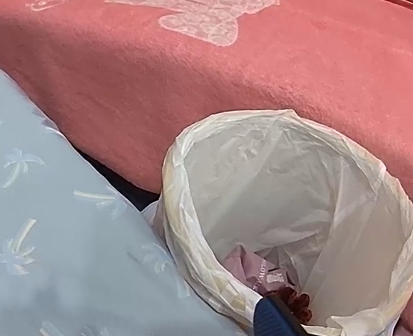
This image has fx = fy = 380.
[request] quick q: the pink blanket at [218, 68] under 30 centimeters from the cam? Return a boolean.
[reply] false
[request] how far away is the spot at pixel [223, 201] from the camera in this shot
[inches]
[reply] 17.5
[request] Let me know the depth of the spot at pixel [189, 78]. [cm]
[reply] 43.9
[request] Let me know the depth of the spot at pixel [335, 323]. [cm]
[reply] 23.1
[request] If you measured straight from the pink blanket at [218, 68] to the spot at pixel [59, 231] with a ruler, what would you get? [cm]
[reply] 26.1
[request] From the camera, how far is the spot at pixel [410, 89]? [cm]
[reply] 47.2
